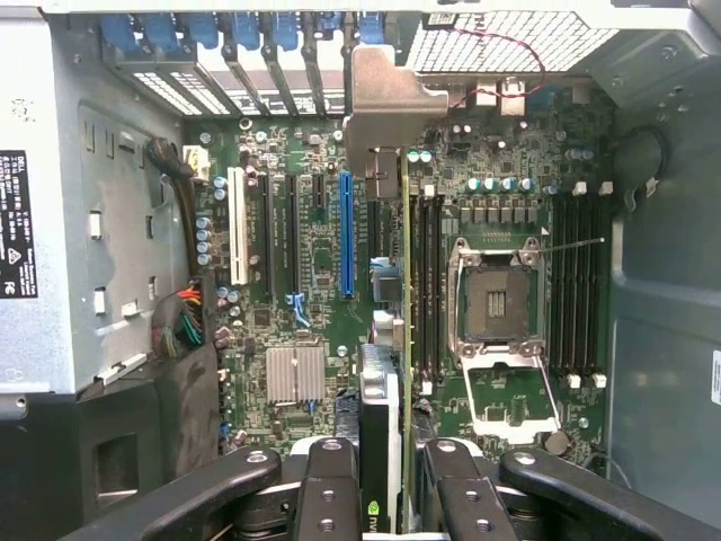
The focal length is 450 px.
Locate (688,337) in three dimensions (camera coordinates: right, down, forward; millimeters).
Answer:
(202, 38, 269)

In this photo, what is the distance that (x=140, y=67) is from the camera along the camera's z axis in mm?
229

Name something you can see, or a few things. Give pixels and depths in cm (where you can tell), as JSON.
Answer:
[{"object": "gpu", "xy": [380, 427]}, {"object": "CPU socket", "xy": [496, 300], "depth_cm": 34.6}]

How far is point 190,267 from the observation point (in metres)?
0.33

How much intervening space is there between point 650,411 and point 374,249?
0.23m

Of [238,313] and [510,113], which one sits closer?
[510,113]

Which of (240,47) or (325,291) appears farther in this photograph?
(325,291)

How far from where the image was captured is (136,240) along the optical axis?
0.860ft

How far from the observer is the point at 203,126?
33.1cm

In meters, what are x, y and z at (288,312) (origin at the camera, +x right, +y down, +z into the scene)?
(-0.055, 0.029, 0.344)

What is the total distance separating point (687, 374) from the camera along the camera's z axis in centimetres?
27.0

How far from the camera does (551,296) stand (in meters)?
0.35

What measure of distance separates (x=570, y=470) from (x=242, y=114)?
1.012ft

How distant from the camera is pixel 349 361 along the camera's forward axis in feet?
1.15

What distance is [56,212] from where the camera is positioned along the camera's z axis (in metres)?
0.19

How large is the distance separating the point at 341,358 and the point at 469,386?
0.335ft

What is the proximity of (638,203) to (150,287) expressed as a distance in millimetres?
341
